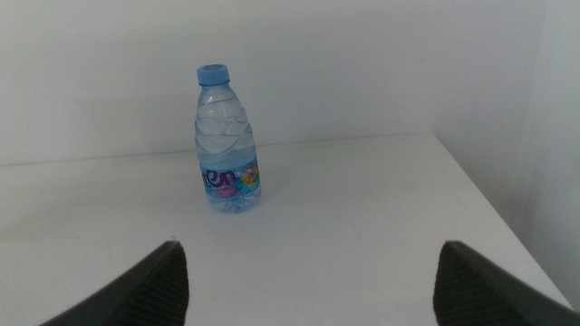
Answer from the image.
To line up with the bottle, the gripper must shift left.
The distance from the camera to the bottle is 439 mm.
